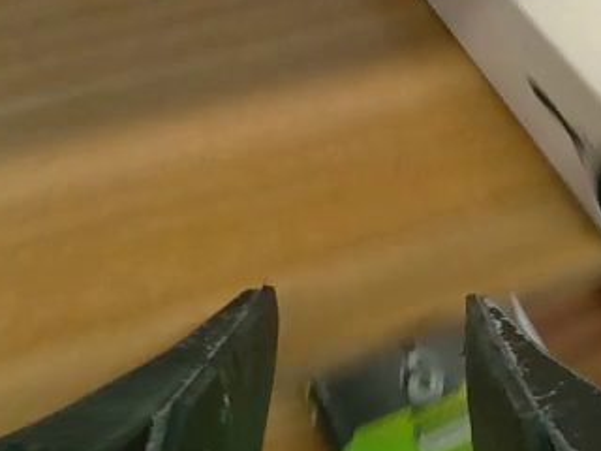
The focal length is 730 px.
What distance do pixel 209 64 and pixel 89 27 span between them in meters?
0.041

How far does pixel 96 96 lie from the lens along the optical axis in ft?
0.693

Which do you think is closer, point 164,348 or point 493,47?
point 164,348

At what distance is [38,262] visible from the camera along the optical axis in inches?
6.96

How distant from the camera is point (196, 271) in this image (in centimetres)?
17.3

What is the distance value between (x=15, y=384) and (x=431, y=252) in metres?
0.092

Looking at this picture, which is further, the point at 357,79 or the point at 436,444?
the point at 436,444

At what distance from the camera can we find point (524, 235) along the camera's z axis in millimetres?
173

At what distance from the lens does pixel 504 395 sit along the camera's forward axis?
0.329ft

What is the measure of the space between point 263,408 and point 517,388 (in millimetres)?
61

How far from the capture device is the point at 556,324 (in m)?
0.443

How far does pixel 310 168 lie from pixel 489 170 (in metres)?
0.046

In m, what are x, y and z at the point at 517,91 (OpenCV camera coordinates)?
(0.058, -0.036, 0.189)

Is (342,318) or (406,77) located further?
(406,77)

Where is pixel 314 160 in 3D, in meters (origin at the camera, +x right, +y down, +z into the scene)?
(0.004, -0.017, 0.193)

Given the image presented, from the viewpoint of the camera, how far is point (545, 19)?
171mm

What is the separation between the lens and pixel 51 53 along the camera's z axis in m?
0.224

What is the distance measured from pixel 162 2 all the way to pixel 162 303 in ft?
0.368

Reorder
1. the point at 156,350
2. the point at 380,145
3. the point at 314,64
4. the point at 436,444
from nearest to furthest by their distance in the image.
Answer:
the point at 156,350
the point at 380,145
the point at 314,64
the point at 436,444

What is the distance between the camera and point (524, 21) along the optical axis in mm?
175

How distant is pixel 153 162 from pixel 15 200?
3.3 cm

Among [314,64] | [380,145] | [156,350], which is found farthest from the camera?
[314,64]

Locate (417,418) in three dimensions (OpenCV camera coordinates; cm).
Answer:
(5.5, 9.0, 34.2)
